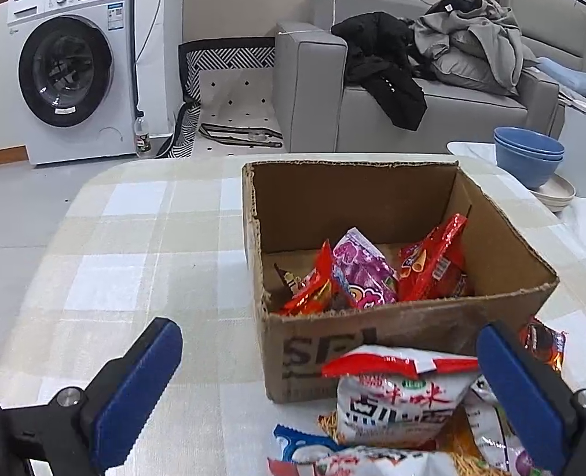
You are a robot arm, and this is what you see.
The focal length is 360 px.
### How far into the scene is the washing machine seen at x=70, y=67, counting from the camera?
Roughly 135cm from the viewpoint.

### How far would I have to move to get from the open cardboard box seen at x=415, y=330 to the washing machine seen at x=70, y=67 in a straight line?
Somewhere around 187cm.

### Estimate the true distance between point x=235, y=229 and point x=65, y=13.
My estimate is 158cm.

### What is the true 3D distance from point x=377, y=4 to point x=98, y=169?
I'd say 184cm.

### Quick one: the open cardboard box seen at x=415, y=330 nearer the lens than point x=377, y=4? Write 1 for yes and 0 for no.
1

